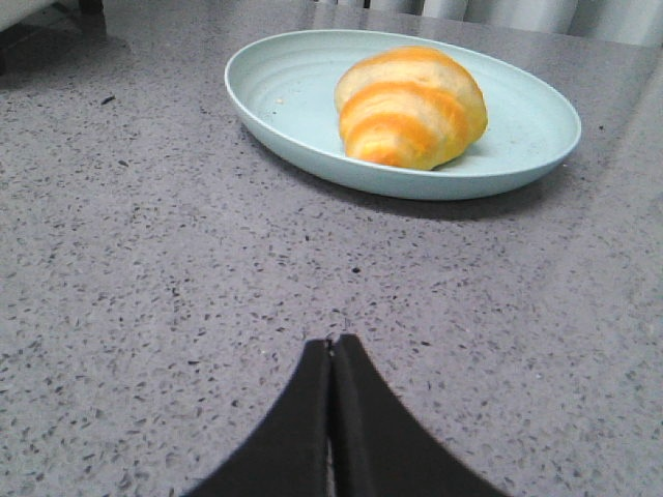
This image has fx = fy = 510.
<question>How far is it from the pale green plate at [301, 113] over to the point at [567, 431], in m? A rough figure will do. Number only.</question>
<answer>0.23</answer>
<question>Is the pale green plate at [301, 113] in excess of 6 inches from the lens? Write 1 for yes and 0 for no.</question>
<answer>1</answer>
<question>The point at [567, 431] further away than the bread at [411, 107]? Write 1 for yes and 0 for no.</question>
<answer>0</answer>
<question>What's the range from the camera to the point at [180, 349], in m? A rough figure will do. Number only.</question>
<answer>0.17</answer>
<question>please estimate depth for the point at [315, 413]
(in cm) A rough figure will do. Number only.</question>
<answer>8</answer>
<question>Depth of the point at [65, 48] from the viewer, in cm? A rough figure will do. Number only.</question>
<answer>36</answer>
